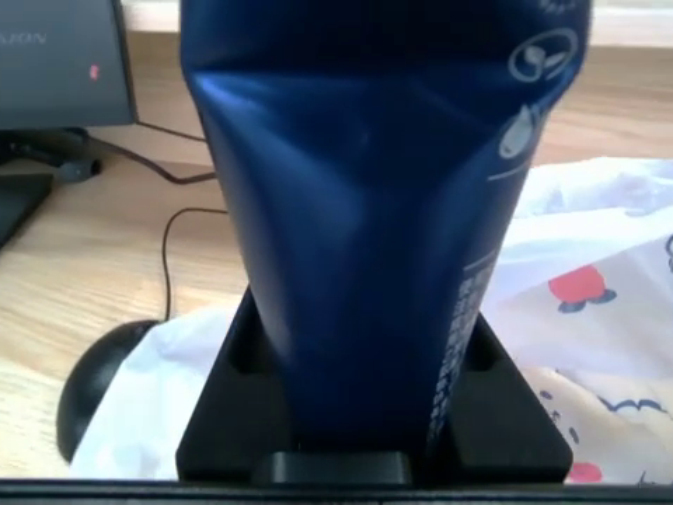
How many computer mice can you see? One
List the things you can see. Dark blue tube, black mouse, cables, part of a dark screen or device, white printed sheet, wooden desk, black gripper
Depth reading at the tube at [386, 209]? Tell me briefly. About 47 millimetres.
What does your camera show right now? A dark blue tube is right in front of the black gripper, above a light wooden desk with a black mouse, some cables and a crumpled white sheet with colourful prints.
